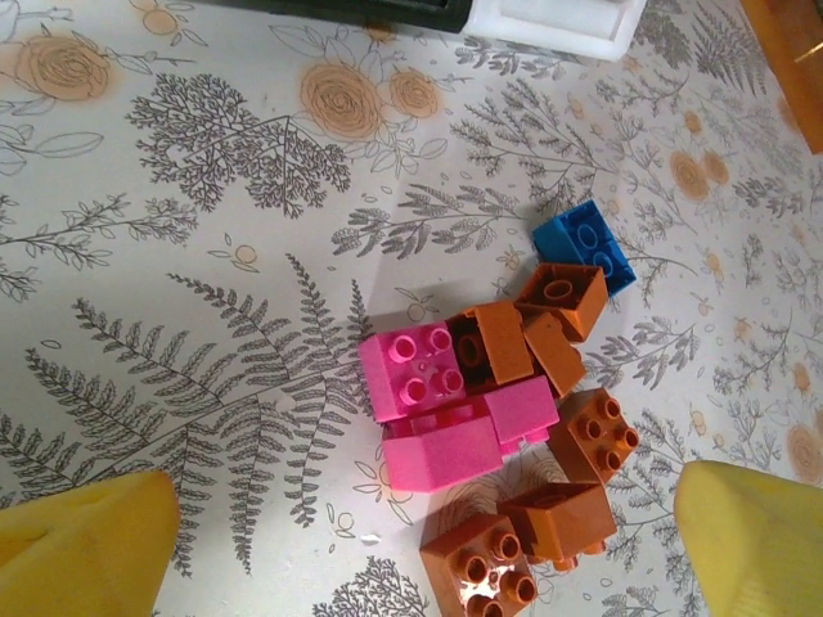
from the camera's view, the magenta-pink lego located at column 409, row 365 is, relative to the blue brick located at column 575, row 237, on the left.
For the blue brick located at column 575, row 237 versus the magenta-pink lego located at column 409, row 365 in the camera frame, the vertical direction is up.
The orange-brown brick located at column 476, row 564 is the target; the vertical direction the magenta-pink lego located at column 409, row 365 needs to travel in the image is down.
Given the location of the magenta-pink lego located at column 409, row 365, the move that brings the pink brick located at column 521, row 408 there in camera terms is 1.7 inches left, 0.7 inches up and 0.2 inches back.
